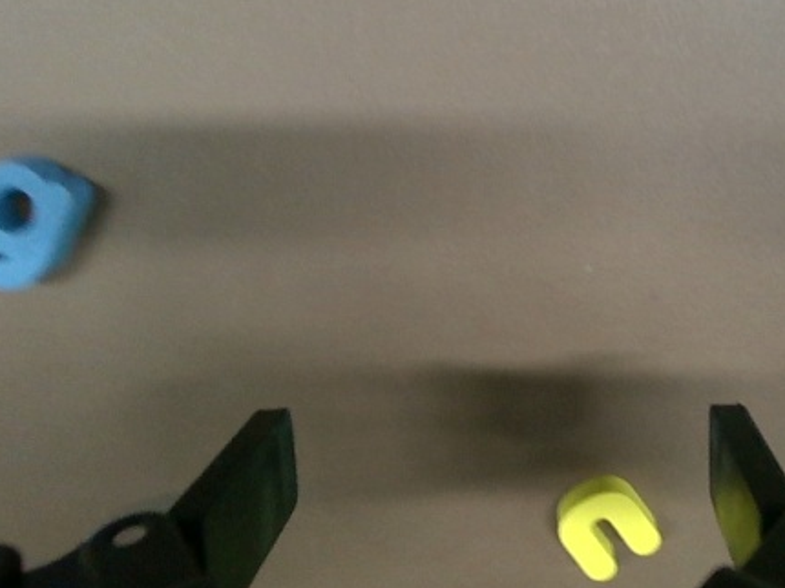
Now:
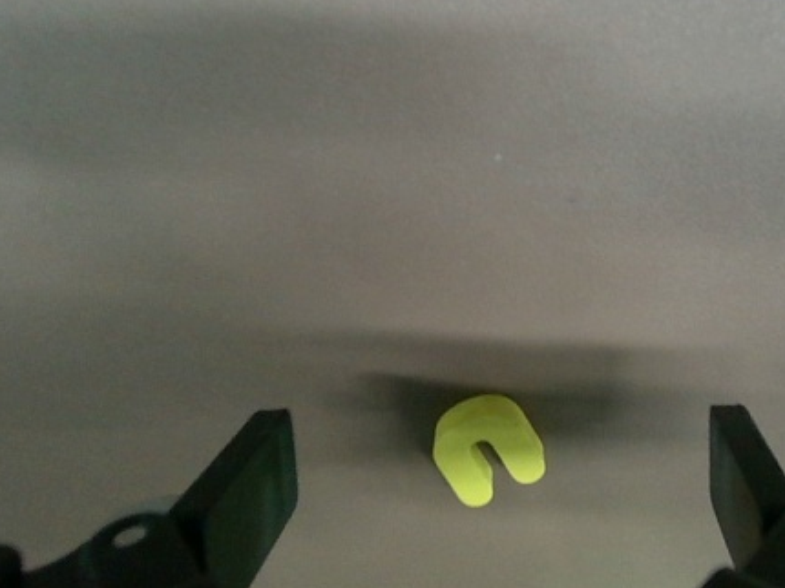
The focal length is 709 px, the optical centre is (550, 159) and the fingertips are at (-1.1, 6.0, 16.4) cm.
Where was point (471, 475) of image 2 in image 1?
[595, 552]
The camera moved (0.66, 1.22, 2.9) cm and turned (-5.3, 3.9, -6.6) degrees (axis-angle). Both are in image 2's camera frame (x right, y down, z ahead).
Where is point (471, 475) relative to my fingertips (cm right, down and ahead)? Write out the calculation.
Match in image 1: (595, 552)
Lens distortion: small
Without the rotation = (595, 552) rotated by (5.3, -3.9, 6.6) degrees = (506, 470)
Shift in x = 506 - 471 = 35 px
Pixels from centre = 506 - 550 = -44 px
Depth = (focal length × move right - pixels from centre × move ahead) / shift = (709 × 0.66 - (-44) × 2.9) / 35 = (467.94 - (-127.6)) / 35 = 595.54 / 35 = 17.0 cm
Right of the camera = (x - centre x) × depth / focal length = (471 - 550) × 17.0 / 709 = -1.9 cm
Down from the camera = (y - centre y) × depth / focal length = (475 - 159) × 17.0 / 709 = 7.6 cm
From the fingertips = (right, down, depth) - fingertips = (-1.9, 7.6, 17.0) - (-1.1, 6.0, 16.4) = (-0.8, 1.6, 0.6) cm
Between the fingers? maybe
